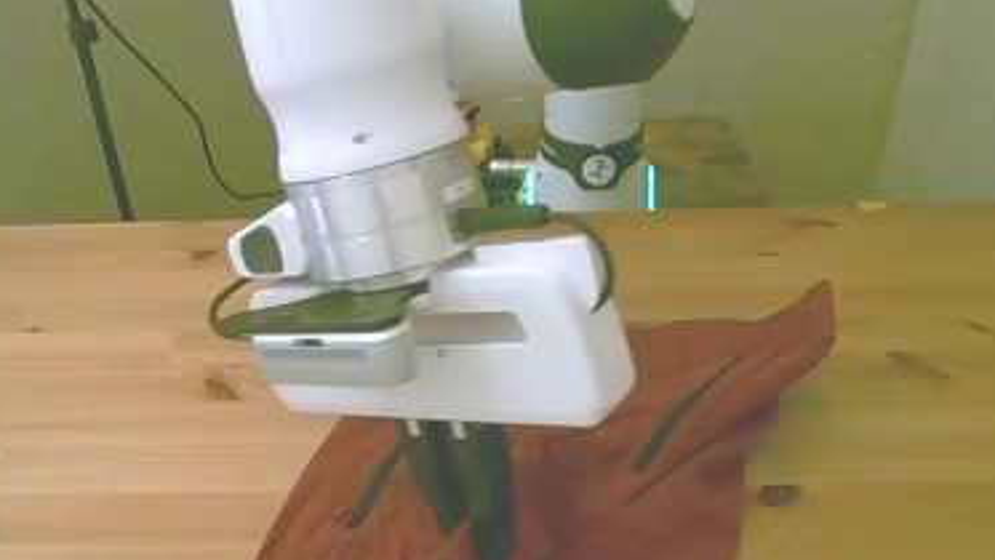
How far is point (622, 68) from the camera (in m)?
0.463
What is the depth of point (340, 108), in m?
0.431
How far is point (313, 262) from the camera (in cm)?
46.6
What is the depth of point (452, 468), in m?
0.503
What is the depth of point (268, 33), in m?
0.429
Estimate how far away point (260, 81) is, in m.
0.447
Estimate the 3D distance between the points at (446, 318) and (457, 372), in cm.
2.5
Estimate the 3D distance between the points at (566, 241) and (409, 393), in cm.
11.5
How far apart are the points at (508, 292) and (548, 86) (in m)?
0.114
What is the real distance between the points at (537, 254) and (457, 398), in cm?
8.3
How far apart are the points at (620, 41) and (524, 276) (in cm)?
11.2
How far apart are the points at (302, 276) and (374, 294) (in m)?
0.036
